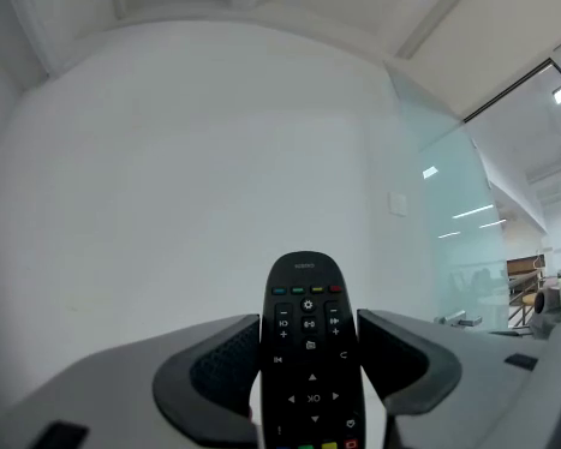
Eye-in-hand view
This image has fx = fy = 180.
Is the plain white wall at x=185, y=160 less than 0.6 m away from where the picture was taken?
yep
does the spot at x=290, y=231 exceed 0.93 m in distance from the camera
nope
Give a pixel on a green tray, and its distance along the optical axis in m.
not in view
